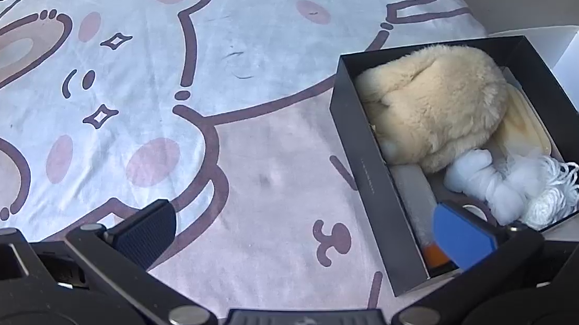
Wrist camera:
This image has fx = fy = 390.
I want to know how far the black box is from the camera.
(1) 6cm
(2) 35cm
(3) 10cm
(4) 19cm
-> (2)
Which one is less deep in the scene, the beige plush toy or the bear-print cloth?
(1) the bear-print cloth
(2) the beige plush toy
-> (2)
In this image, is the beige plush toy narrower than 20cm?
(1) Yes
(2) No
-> (1)
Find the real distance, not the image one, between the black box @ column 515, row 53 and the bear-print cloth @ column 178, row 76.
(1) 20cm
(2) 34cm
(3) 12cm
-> (2)
